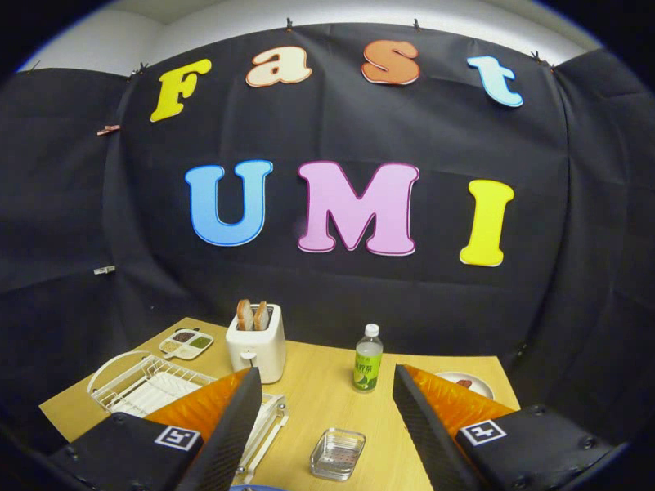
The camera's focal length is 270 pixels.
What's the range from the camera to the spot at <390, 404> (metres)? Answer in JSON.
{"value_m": 0.484}

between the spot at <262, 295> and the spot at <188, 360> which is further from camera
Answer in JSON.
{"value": "spot at <262, 295>"}

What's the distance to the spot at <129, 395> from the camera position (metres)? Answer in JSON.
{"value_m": 0.412}

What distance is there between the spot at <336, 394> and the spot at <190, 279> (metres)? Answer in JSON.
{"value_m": 0.690}

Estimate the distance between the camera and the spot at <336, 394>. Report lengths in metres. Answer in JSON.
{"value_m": 0.531}

